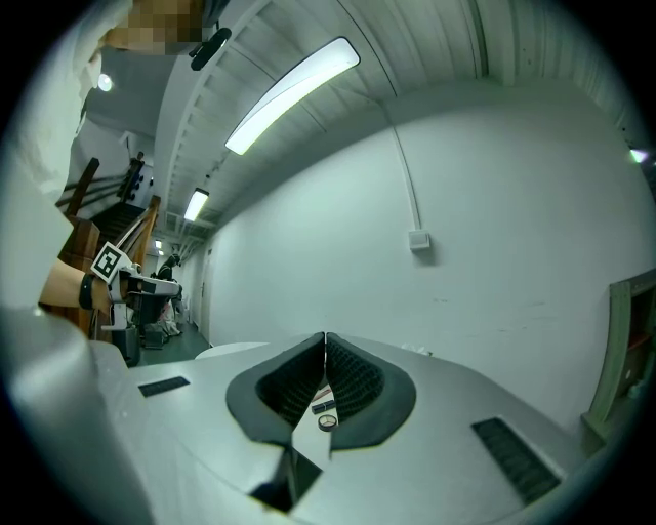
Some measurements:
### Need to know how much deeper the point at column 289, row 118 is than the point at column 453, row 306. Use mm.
598

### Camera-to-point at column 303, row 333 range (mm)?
960

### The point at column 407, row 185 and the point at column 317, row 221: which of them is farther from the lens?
point at column 317, row 221

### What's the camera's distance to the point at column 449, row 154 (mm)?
603

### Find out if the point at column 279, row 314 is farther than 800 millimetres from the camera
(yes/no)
Yes.

